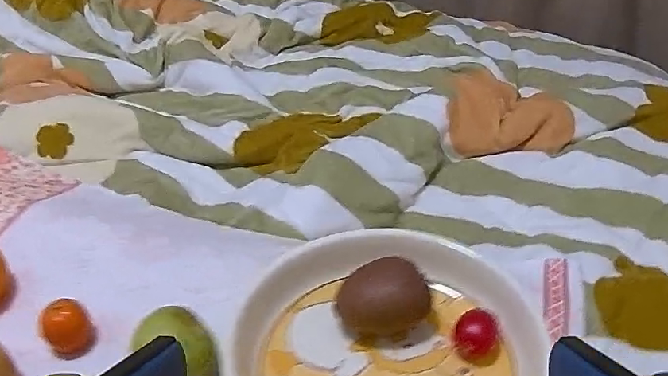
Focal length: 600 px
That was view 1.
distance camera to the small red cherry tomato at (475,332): 36.7 cm
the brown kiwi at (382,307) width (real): 6.0 cm
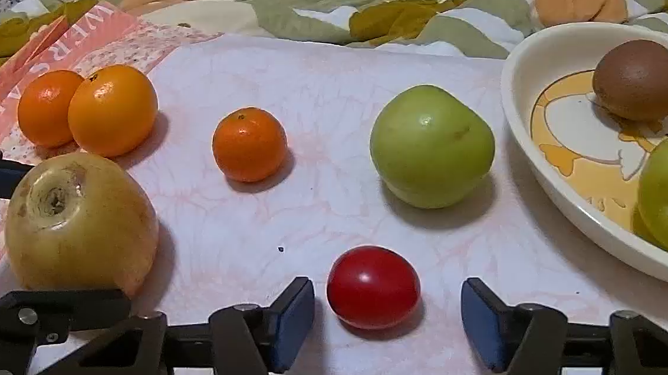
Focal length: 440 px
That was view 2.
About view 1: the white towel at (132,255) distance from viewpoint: 44.7 cm
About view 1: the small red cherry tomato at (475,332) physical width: 3.2 cm
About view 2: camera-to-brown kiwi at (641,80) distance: 20.9 cm
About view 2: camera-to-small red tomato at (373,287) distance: 13.2 cm
